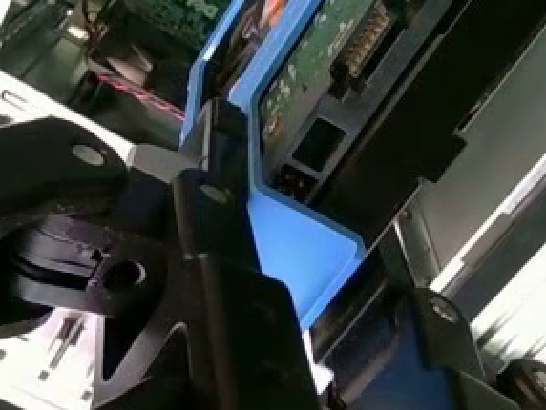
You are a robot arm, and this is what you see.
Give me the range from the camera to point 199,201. 4.5 in.
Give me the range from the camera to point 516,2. 4.9 in.
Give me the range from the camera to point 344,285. 5.7 in.
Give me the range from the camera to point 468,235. 14.4 in.
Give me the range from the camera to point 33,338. 23.1 in.
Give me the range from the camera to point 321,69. 5.6 in.
